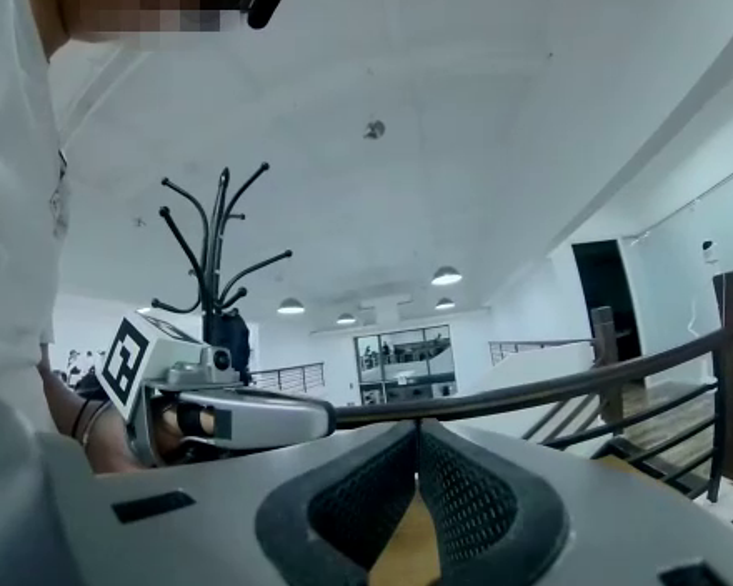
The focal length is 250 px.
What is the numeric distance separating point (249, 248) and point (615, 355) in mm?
5774

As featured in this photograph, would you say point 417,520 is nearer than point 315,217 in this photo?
Yes

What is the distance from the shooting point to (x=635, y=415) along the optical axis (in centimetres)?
55.9

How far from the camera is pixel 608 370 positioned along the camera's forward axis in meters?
0.615

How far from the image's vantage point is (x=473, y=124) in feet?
8.073

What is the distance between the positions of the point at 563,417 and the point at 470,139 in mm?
3295

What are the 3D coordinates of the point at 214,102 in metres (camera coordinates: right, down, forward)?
(-1.613, -1.884, 2.098)

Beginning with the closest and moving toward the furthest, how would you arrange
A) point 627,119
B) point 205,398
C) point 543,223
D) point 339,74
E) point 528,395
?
point 205,398 → point 528,395 → point 627,119 → point 339,74 → point 543,223

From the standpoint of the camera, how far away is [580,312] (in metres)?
2.667

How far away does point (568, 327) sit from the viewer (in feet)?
8.897

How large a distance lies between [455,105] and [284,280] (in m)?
5.091

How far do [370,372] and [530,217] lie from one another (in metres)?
5.358

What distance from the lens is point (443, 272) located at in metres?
4.148

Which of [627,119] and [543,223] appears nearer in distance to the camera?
[627,119]

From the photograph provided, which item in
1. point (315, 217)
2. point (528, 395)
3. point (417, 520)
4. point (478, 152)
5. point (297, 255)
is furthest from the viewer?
point (297, 255)

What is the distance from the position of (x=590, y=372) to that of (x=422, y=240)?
4662mm

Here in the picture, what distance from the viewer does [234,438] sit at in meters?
0.150

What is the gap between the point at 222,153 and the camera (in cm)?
277.6

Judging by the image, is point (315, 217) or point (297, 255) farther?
point (297, 255)

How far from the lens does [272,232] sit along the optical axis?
4.465m

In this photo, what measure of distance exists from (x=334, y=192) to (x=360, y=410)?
3424 millimetres

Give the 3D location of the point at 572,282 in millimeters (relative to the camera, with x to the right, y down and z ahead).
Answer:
(2820, -167, 2778)

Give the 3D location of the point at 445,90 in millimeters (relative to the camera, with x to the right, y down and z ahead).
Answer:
(713, -2079, 2091)
